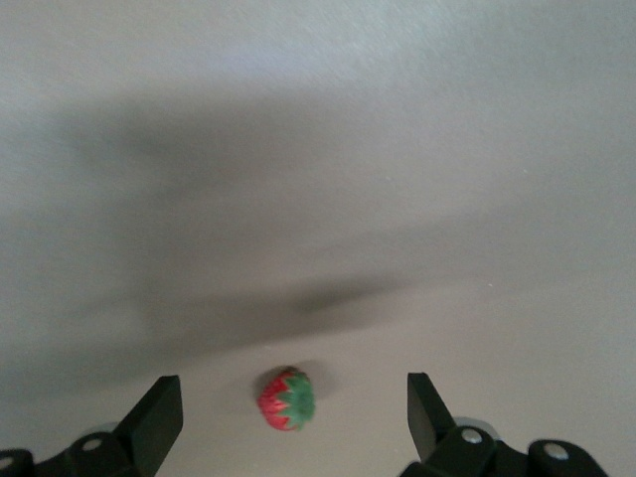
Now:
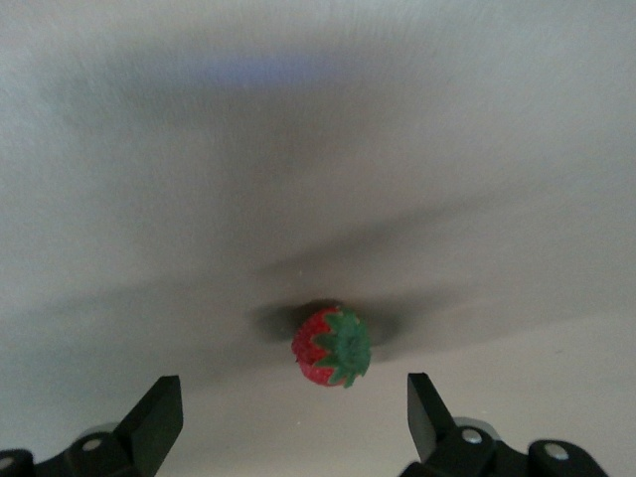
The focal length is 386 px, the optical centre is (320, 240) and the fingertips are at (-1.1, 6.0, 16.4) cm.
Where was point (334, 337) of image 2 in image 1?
[290, 394]
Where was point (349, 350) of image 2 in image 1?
[300, 403]
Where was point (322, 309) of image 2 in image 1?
[281, 373]
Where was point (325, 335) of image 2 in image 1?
[283, 393]
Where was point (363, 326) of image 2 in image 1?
[310, 386]
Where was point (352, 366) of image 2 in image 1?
[302, 415]
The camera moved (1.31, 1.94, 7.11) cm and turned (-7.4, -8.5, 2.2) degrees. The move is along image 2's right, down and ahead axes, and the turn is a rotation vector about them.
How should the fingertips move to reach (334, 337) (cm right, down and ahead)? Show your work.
In image 1: (290, 394)
Lens distortion: small
Corrected for the turn = (290, 394) rotated by (7.4, 8.5, -2.2) degrees = (352, 339)
Parallax in x = 352 - 334 = 18 px
Pixels from centre = 352 - 320 = 32 px
Depth = (focal length · move right - pixels from centre · move ahead) / parallax = (386 · 1.31 - 32 · 7.11) / 18 = (505.66 - 227.52) / 18 = 278.14 / 18 = 15.5 cm
Right of the camera = (x - centre x) · depth / focal length = (334 - 320) · 15.5 / 386 = 0.6 cm
Down from the camera = (y - centre y) · depth / focal length = (337 - 240) · 15.5 / 386 = 3.9 cm
Offset = (right, down, depth) - fingertips = (0.6, 3.9, 15.5) - (-1.1, 6.0, 16.4) = (1.7, -2.1, -0.9) cm
Would the fingertips close on that exact spot? no
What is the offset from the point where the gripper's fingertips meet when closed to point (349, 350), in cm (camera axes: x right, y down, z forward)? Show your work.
In image 1: (300, 403)
Lens distortion: small
Corrected for the turn = (300, 403) rotated by (7.4, 8.5, -2.2) degrees = (362, 347)
Parallax in x = 362 - 349 = 13 px
Pixels from centre = 362 - 320 = 42 px
Depth = (focal length · move right - pixels from centre · move ahead) / parallax = (386 · 1.31 - 42 · 7.11) / 13 = (505.66 - 298.62) / 13 = 207.04 / 13 = 15.9 cm
Right of the camera = (x - centre x) · depth / focal length = (349 - 320) · 15.9 / 386 = 1.2 cm
Down from the camera = (y - centre y) · depth / focal length = (350 - 240) · 15.9 / 386 = 4.5 cm
Offset = (right, down, depth) - fingertips = (1.2, 4.5, 15.9) - (-1.1, 6.0, 16.4) = (2.3, -1.5, -0.5) cm
Would the fingertips close on that exact spot? maybe
